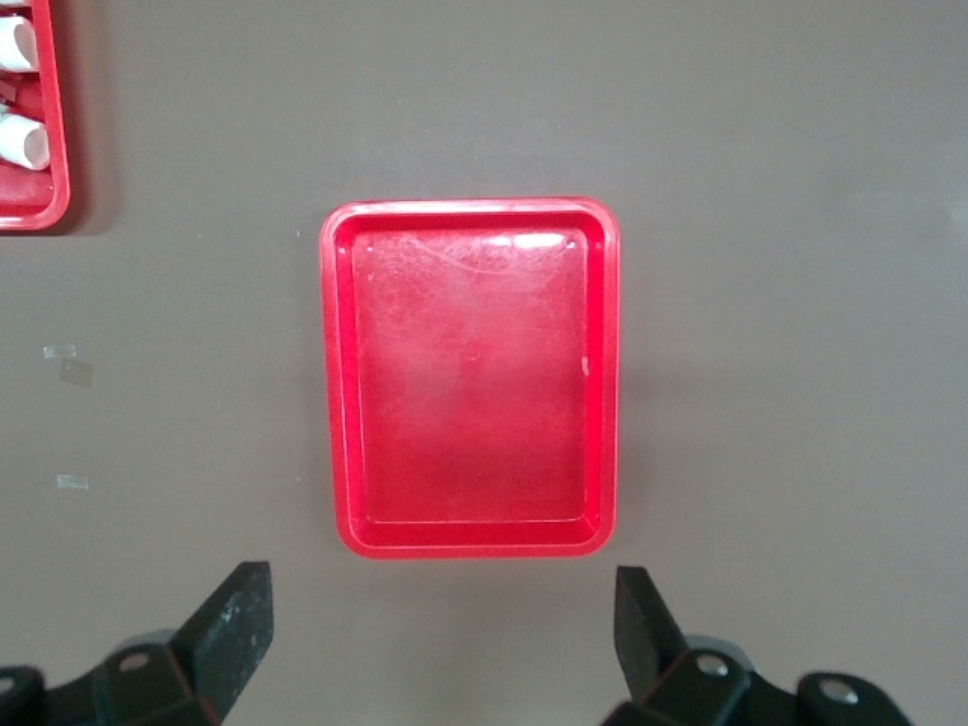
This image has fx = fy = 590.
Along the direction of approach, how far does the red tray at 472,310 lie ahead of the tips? Roughly 400 mm ahead of the tips.
